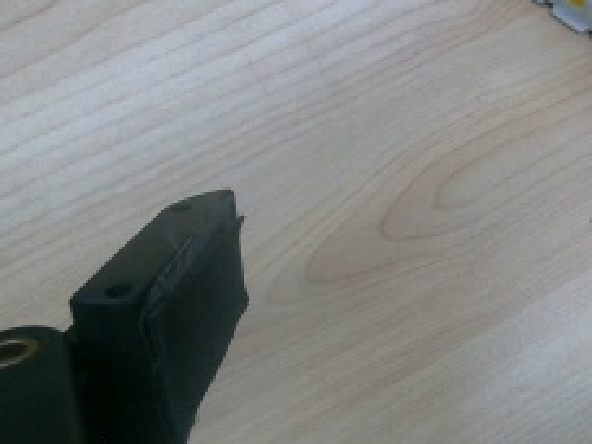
> Find which of the surface at 32,276 and the surface at 125,357 lies farther from the camera.
the surface at 32,276
> Compared with the surface at 128,401, is the surface at 375,242 farther from the camera? Write 1 for yes and 0 for no.
1
> Compare the surface at 29,346 with the surface at 58,276: which one is closer to the camera?
the surface at 29,346
> Judge whether the surface at 149,112 lies more than 10 inches away from the camera. Write 1 for yes and 0 for no.
0
> Estimate the distance that separates the surface at 32,276 and the surface at 125,357. Give it in inches. A rough figure will do. Don't use digits.
six inches
